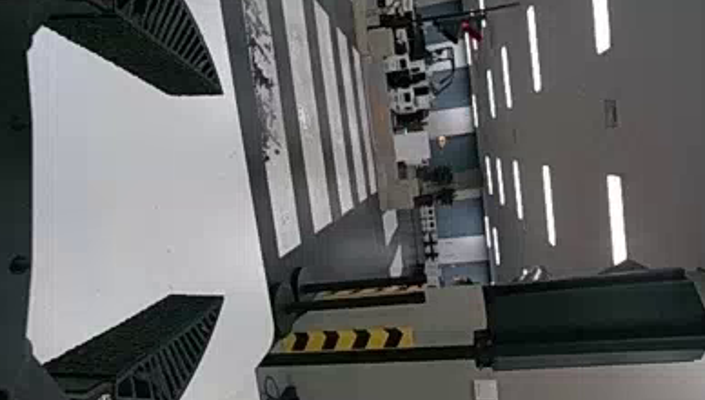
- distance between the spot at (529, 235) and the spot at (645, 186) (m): 4.7
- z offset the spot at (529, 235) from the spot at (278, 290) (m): 5.3
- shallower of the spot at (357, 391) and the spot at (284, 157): spot at (357, 391)
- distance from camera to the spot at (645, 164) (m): 3.1
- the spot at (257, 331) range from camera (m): 0.6
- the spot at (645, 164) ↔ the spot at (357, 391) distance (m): 2.9
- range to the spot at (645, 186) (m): 3.2
